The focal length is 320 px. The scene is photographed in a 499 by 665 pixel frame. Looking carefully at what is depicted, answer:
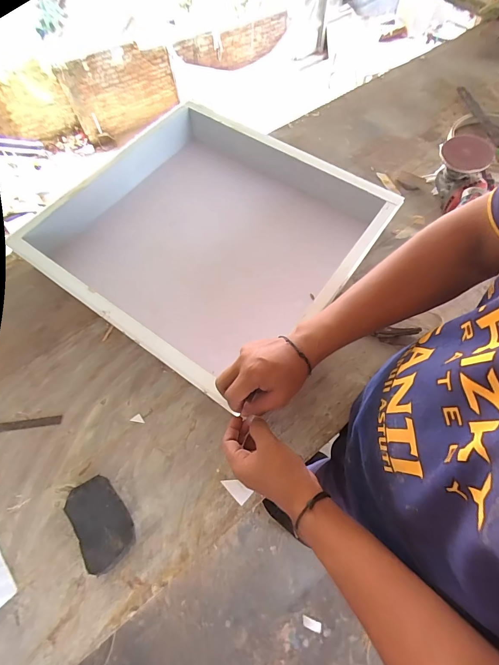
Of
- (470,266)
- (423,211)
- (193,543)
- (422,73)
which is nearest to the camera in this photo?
(470,266)

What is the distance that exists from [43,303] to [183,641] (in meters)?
1.20

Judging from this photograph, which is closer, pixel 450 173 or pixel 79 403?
pixel 79 403

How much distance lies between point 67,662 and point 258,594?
864 millimetres

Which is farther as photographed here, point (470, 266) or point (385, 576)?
point (470, 266)

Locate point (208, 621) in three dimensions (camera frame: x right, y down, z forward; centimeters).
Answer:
(-13.0, 91.3, 103.5)

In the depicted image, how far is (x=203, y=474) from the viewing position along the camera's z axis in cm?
45.3

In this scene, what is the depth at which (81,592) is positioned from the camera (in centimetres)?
41.1

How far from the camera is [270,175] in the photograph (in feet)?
2.12

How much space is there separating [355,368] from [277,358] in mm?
198

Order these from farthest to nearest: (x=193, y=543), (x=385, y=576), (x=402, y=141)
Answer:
(x=402, y=141) → (x=193, y=543) → (x=385, y=576)

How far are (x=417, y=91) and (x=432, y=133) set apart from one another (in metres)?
0.15

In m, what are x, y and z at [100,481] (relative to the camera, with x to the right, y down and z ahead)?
(-0.204, 0.204, 0.446)

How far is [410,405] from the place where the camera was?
28.8 centimetres

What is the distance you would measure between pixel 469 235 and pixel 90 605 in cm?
60.8

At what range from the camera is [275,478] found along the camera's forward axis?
13.15 inches

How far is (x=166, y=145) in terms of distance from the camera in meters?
0.59

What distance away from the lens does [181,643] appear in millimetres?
1086

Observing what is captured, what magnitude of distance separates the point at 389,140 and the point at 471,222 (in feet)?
1.80

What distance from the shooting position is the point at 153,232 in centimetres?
60.6

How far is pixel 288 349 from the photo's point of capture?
37.9 cm

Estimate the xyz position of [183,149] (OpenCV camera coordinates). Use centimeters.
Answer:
(-12.5, -35.1, 60.2)

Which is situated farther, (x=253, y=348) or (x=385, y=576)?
(x=253, y=348)
